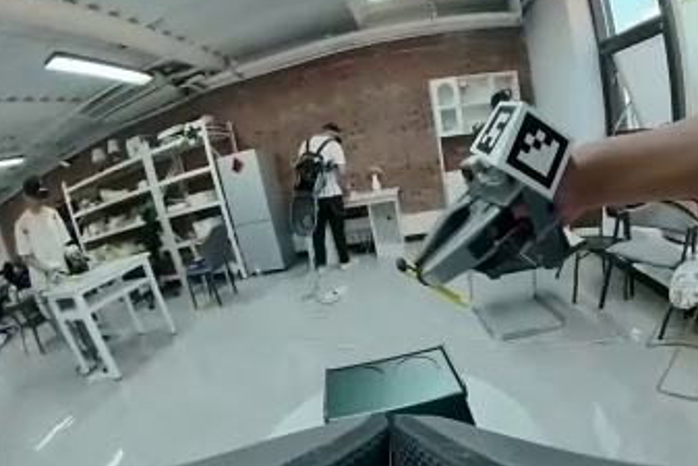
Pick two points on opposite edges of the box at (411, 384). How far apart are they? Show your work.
Actual span ≈ 26.8 cm
Edges: (326, 383), (465, 385)
Apparent span = √((465 - 326)² + (385 - 383)²) = 139 px
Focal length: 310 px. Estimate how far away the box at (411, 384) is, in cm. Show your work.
Distance = focal length × actual span / apparent span = 310 × 26.8 / 139 = 59.8 cm
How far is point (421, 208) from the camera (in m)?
4.437
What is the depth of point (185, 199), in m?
3.859
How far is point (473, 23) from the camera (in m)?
3.311
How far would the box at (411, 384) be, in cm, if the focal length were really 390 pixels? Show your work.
Distance = focal length × actual span / apparent span = 390 × 26.8 / 139 = 75.2 cm
